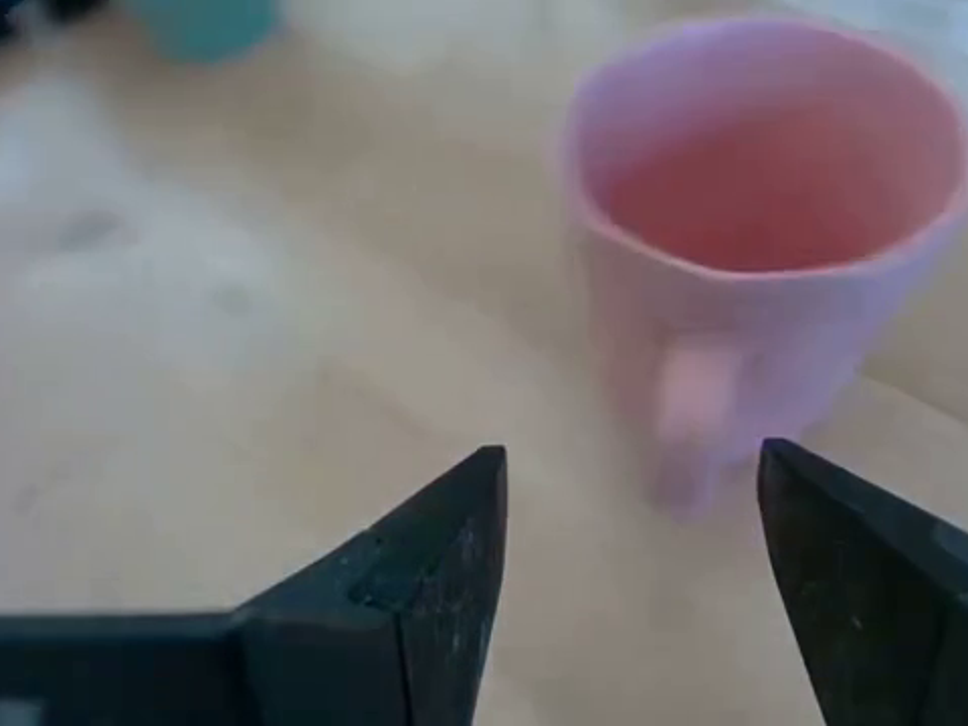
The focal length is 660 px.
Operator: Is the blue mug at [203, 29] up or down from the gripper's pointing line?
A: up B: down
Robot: A
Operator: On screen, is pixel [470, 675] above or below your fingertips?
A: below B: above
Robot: A
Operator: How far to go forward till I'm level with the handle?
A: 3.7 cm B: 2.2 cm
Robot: A
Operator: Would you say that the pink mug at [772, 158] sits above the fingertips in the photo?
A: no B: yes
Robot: B
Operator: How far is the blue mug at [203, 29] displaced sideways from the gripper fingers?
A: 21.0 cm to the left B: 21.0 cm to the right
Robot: A
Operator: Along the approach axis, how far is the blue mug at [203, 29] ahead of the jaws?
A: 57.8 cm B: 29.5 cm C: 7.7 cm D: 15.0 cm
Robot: B
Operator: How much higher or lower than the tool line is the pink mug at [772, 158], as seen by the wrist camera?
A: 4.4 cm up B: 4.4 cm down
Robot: A
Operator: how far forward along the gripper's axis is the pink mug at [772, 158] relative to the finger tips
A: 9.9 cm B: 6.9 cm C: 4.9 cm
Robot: A
